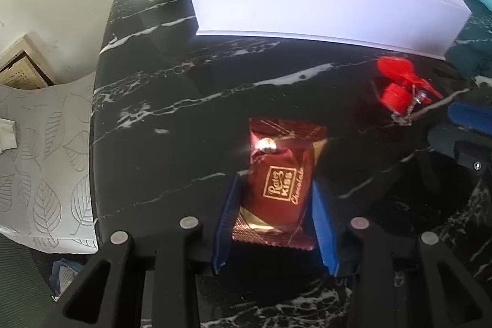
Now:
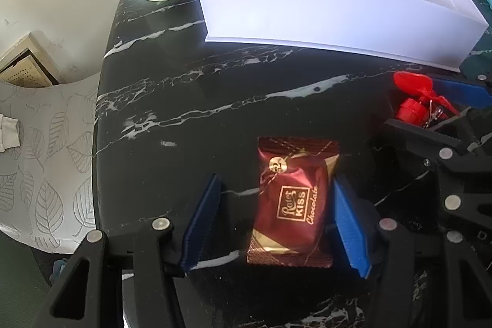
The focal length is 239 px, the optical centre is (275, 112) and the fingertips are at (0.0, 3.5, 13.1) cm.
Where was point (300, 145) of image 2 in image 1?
[290, 128]
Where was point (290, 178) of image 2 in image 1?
[278, 158]
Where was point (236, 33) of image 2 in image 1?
[225, 26]
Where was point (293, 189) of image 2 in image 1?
[280, 170]
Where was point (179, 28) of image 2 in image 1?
[171, 23]
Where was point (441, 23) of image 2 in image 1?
[426, 12]
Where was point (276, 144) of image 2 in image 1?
[267, 126]
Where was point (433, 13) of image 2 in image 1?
[418, 3]
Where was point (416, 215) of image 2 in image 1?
[402, 197]
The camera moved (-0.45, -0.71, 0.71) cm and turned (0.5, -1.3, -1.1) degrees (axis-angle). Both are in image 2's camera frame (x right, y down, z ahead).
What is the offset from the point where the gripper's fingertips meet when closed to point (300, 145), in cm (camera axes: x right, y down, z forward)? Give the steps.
Same point in image 1: (290, 128)
Lens distortion: small
Corrected for the turn = (290, 128) rotated by (-0.5, 1.3, 1.1) degrees = (295, 130)
Disparity in y = 130 - 145 = -15 px
Pixels from centre = 130 - 112 = 18 px
Depth = (focal length * move down - pixels from centre * move ahead) / disparity = (239 * (-0.71) - 18 * 0.71) / (-15) = (-169.69 - 12.78) / (-15) = -182.47 / (-15) = 12.2 cm
Right of the camera = (x - centre x) * depth / focal length = (300 - 275) * 12.2 / 239 = 1.3 cm
Down from the camera = (y - centre y) * depth / focal length = (145 - 112) * 12.2 / 239 = 1.7 cm
From the fingertips = (right, down, depth) - fingertips = (1.3, 1.7, 12.2) - (0.0, 3.5, 13.1) = (1.3, -1.8, -0.9) cm
Would the fingertips close on that exact spot? no
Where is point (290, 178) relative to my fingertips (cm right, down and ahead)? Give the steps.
Same point in image 1: (278, 158)
Lens distortion: small
Corrected for the turn = (278, 158) rotated by (-0.5, 1.3, 1.1) degrees = (283, 160)
Disparity in y = 160 - 178 = -18 px
Pixels from centre = 160 - 112 = 48 px
Depth = (focal length * move down - pixels from centre * move ahead) / disparity = (239 * (-0.71) - 48 * 0.71) / (-18) = (-169.69 - 34.08) / (-18) = -203.77 / (-18) = 11.3 cm
Right of the camera = (x - centre x) * depth / focal length = (290 - 275) * 11.3 / 239 = 0.7 cm
Down from the camera = (y - centre y) * depth / focal length = (178 - 112) * 11.3 / 239 = 3.1 cm
From the fingertips = (right, down, depth) - fingertips = (0.7, 3.1, 11.3) - (0.0, 3.5, 13.1) = (0.7, -0.4, -1.8) cm
Would the fingertips close on that exact spot? yes
